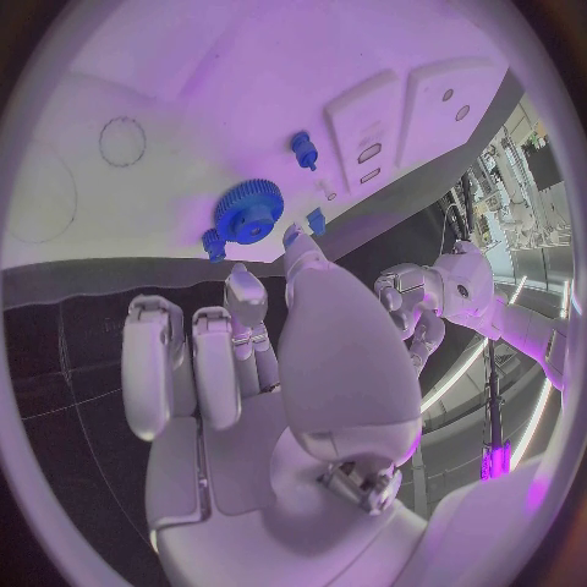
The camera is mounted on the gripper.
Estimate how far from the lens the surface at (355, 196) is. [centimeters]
about 19.8 centimeters
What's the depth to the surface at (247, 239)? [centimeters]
about 14.1 centimeters
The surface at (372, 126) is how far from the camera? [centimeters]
about 8.8 centimeters
